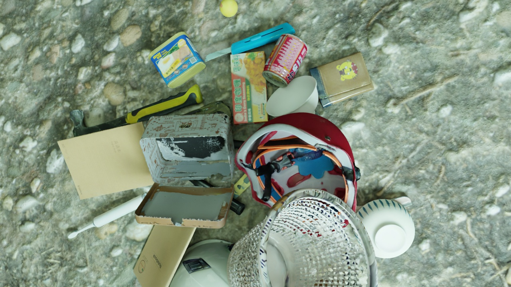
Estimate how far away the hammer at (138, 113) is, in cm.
84.9
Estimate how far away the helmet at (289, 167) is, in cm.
69.5
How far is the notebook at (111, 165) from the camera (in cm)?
84.0
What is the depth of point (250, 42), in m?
0.79
